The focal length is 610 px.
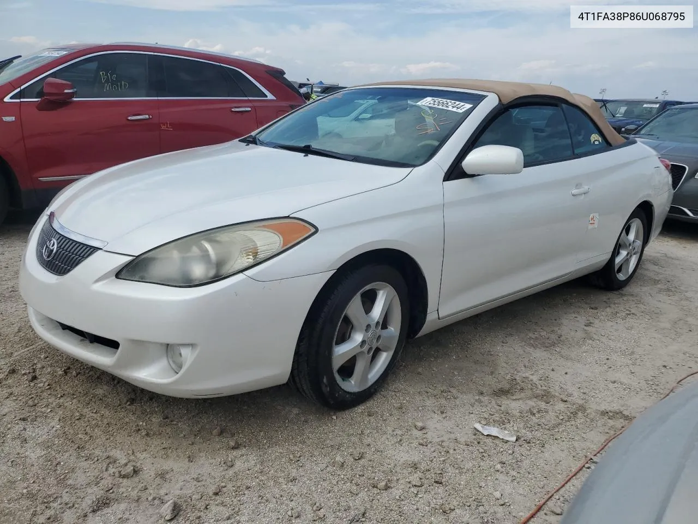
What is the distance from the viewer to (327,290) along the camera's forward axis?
242 centimetres

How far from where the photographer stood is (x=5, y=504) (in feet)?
6.63

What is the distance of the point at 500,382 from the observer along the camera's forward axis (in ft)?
10.1

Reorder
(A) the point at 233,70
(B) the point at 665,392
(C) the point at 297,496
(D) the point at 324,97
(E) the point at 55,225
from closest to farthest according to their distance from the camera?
(C) the point at 297,496 < (E) the point at 55,225 < (B) the point at 665,392 < (D) the point at 324,97 < (A) the point at 233,70

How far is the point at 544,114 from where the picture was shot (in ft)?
12.2

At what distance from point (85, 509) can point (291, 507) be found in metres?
0.69

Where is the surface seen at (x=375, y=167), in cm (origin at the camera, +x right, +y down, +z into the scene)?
(12, -45, 285)

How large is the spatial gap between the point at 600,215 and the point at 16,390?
345 centimetres

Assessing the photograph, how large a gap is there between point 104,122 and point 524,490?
15.1ft

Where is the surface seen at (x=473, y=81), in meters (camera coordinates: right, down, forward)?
(0.75, -1.09, 3.64)

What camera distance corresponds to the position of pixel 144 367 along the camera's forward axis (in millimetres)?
2229

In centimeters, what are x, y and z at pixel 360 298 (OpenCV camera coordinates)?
(5, 16, 255)

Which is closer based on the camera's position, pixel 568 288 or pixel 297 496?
pixel 297 496

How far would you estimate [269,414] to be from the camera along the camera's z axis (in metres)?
2.64

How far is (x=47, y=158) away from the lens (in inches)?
198

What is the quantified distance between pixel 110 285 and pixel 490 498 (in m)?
1.59

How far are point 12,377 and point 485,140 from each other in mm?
2561

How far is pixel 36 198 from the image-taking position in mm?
5047

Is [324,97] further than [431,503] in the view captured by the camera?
Yes

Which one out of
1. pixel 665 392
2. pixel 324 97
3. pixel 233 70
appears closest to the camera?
pixel 665 392

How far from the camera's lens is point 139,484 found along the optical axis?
7.07 feet

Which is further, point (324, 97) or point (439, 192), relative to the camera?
point (324, 97)

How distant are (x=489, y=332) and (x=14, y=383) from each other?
254cm
